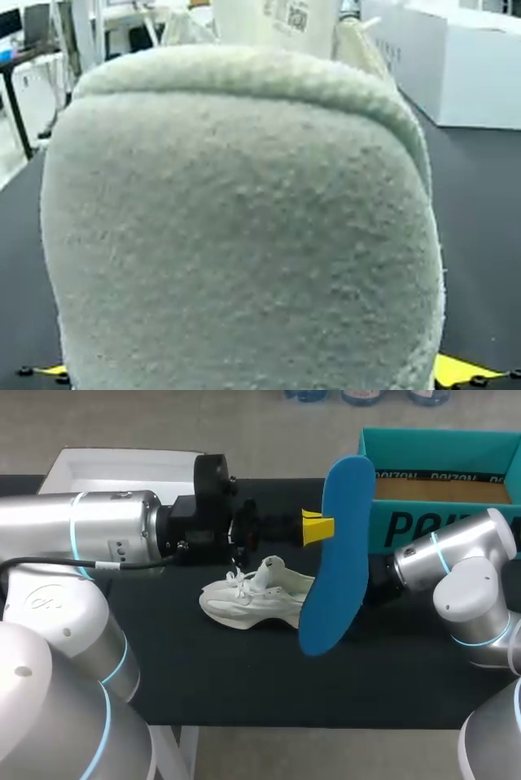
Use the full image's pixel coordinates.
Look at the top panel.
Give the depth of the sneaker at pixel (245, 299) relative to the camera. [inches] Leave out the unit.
2.0
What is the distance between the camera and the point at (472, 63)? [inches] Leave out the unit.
11.7
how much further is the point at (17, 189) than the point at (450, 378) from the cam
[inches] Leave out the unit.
8.1
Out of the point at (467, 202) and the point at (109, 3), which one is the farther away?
point at (109, 3)
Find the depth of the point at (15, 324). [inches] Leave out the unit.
6.2
